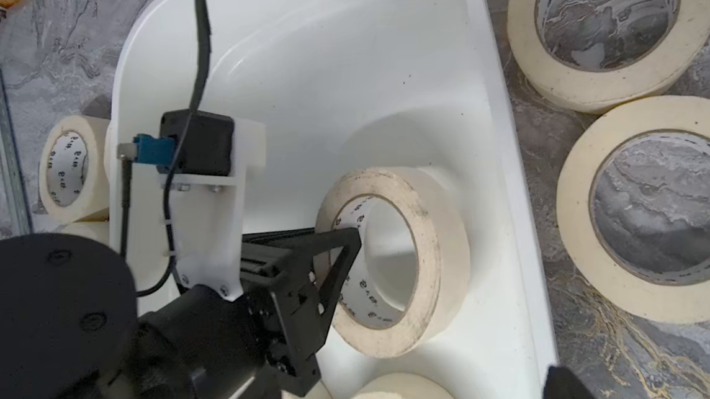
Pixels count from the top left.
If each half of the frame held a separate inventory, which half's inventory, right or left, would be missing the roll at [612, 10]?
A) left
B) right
A)

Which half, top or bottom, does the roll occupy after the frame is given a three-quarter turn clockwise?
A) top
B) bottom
A)

